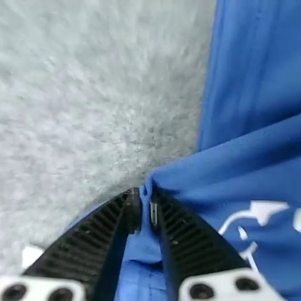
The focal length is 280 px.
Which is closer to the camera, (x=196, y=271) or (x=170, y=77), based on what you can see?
(x=196, y=271)

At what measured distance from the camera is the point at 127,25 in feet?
0.338

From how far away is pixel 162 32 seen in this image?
104mm

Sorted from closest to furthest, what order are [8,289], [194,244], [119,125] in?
[8,289], [194,244], [119,125]

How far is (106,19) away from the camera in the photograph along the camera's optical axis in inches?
4.01

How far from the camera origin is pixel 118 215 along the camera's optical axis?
0.114 meters

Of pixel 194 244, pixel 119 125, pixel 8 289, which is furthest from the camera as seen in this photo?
pixel 119 125

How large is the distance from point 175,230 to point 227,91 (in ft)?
0.182

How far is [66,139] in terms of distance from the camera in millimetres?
128

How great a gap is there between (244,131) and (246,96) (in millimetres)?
15

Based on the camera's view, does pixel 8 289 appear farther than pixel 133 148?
No

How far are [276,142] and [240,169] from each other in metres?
0.019

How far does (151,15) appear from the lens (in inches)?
3.97

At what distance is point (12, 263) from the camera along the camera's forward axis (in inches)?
6.77

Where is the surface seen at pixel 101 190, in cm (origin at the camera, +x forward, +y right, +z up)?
(14.3, -2.5, -2.0)

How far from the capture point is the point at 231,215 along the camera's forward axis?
137 millimetres

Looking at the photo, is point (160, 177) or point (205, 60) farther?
point (160, 177)

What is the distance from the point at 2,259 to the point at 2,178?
0.061 m

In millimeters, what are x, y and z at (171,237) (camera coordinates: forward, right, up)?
(98, 7, -30)

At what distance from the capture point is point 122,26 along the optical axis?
0.339ft

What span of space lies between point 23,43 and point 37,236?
0.104 meters

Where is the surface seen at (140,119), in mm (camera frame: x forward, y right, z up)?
(122, -4, 13)

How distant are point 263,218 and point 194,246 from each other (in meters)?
0.058
